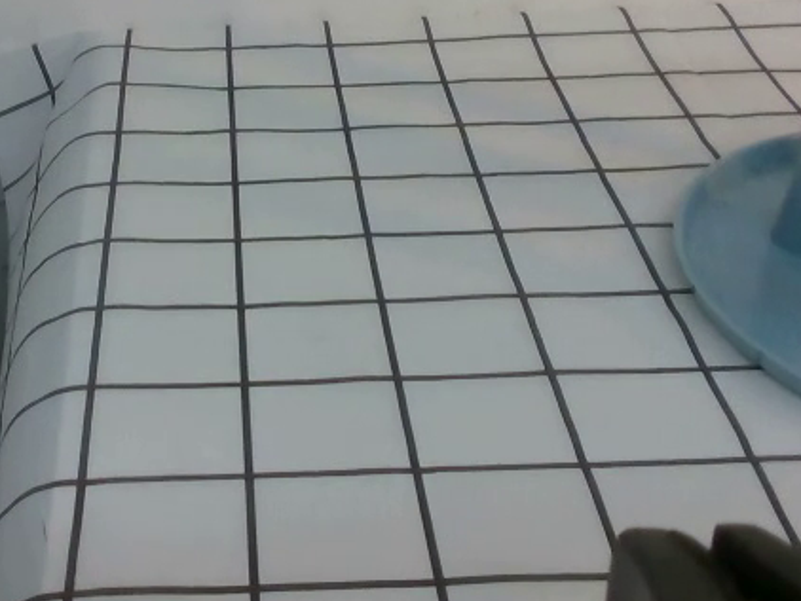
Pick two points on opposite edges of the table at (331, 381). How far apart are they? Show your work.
True span ≈ 25.1 cm
Opposite edges: (4, 381), (771, 381)
Span in pixels = 771 - 4 = 767 px
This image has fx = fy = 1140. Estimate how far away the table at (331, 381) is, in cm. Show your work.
Distance from the camera = focal length × true span / span in pixels = 1140 × 25.1 / 767 = 37.3 cm
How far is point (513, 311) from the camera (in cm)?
39.6
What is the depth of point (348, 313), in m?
0.396
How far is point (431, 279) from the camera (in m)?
0.411
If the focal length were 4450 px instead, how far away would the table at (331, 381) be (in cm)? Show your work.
Distance from the camera = focal length × true span / span in pixels = 4450 × 25.1 / 767 = 145.6 cm
